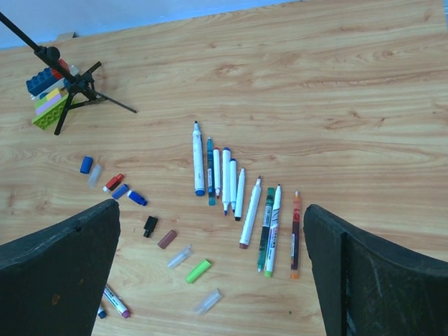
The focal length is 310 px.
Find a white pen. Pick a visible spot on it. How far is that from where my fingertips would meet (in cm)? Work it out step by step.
Where the fingertips would meet: at (211, 207), depth ~ 14.9 cm
White pen: at (250, 215), depth ~ 44.3 cm
Forward = object depth - fingertip depth = 44.3 - 14.9 = 29.4 cm
Right of the fingertips ~ 4.5 cm
Down from the fingertips ~ 4.7 cm
Total distance = sqrt(forward**2 + right**2 + down**2) = sqrt(29.4**2 + 4.5**2 + 4.7**2) = 30.1 cm
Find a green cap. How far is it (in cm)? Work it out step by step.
Location: (204, 265)
Edge pixels: (186, 281), (208, 261)
Span in the image = sqrt((208 - 186)**2 + (281 - 261)**2) = 30 px
Physical span ~ 4.2 cm
Depth = focal length * physical span / span in the image = 310 * 4.2 / 30 = 43.4 cm
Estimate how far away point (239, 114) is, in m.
0.528
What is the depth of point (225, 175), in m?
0.479
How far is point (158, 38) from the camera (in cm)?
66.6
